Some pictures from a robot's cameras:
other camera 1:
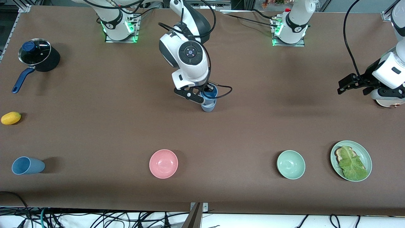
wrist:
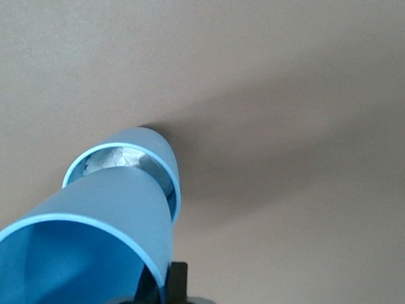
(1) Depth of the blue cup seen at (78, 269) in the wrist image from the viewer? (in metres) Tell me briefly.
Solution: Roughly 0.193 m from the viewpoint.
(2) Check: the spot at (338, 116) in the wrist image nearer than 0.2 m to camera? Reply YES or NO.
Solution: NO
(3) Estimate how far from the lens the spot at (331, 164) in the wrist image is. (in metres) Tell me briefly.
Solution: Close to 0.340 m.
